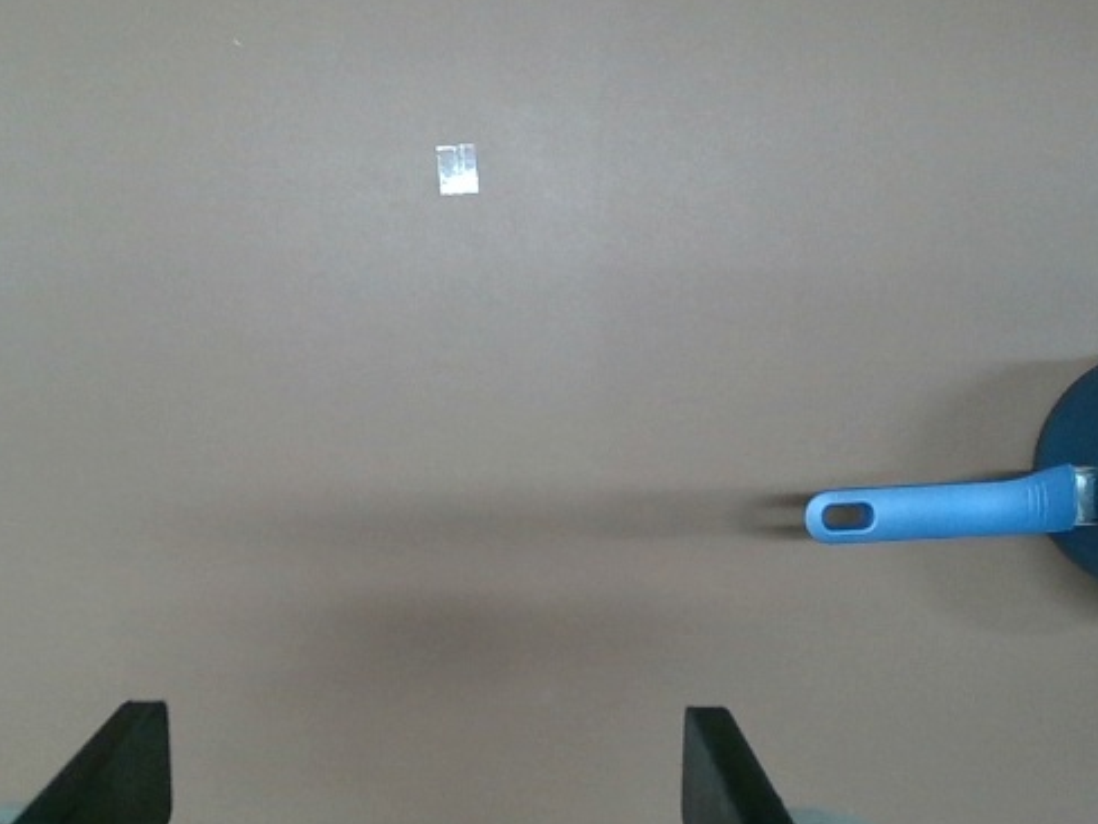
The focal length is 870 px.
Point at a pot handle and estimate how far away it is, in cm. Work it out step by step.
Location: (937, 510)
Edges: (950, 484), (956, 538)
Span in pixels = sqrt((956 - 950)**2 + (538 - 484)**2) = 54 px
Actual span ~ 2.9 cm
Depth = focal length * actual span / span in pixels = 870 * 2.9 / 54 = 46.7 cm
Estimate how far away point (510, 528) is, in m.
0.570
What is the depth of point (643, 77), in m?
0.542
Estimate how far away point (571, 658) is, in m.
0.577
